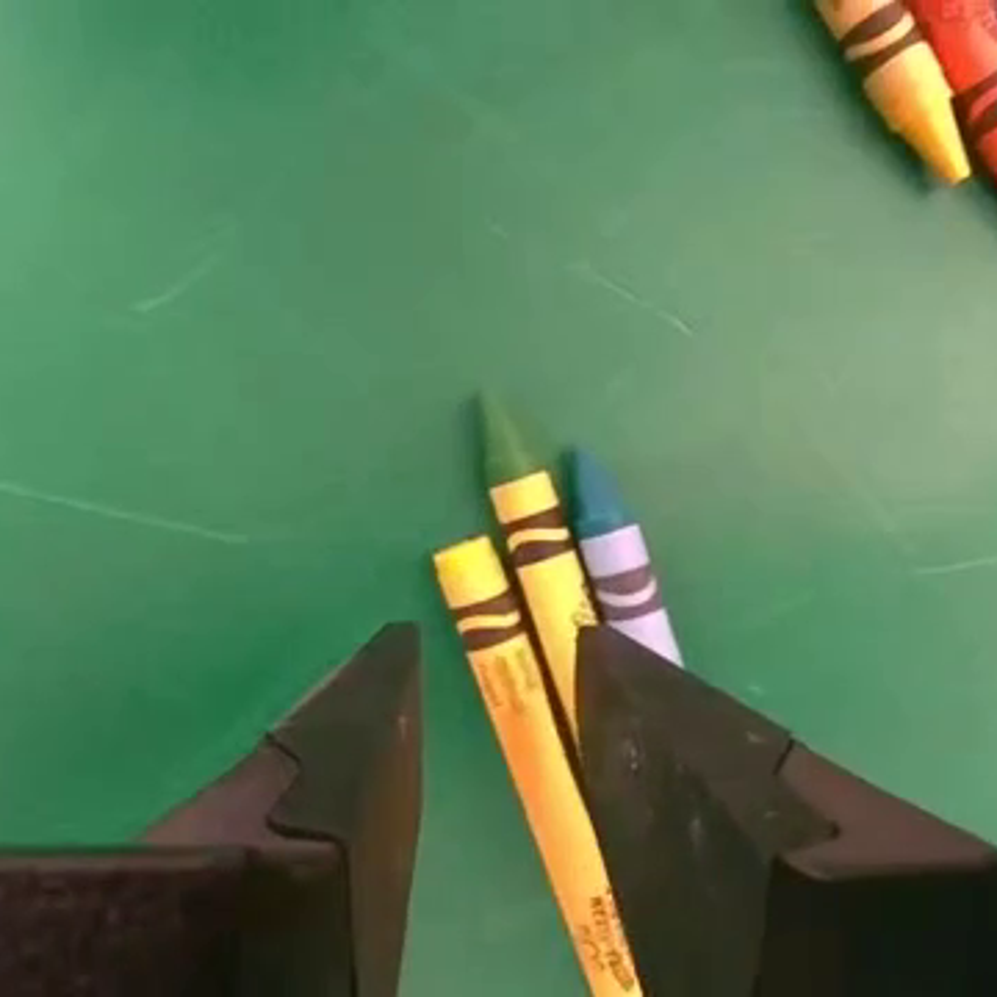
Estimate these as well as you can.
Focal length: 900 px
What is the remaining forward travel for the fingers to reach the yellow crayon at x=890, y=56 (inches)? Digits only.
1.3
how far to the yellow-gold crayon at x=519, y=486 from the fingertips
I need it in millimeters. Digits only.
25
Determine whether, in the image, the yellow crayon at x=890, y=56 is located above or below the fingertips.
above
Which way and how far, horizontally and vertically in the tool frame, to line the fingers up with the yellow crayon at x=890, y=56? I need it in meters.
right: 0.051, then up: 0.071
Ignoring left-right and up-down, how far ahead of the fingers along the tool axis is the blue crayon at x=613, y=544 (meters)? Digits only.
0.016
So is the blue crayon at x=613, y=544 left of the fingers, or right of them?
right
